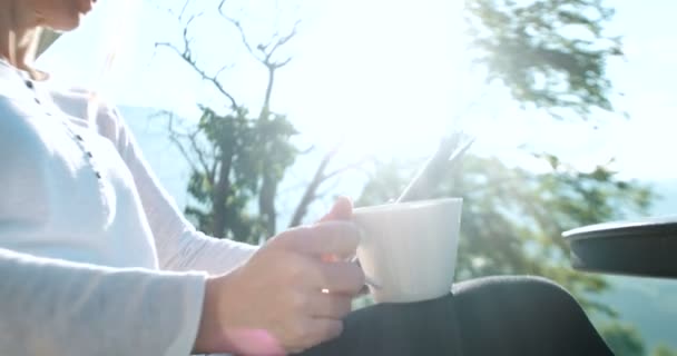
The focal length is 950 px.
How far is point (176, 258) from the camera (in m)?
0.97
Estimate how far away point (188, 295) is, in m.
0.76
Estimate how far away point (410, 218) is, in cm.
79.2
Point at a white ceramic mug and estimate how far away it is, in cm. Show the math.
Position in the image: (410, 248)
Endpoints: (373, 297), (449, 198)
Size in the image = √((449 − 373)² + (297 − 198)²) = 125 px
True size ≈ 10.5 cm
Depth = focal length × true size / size in the image = 950 × 10.5 / 125 = 79.8 cm
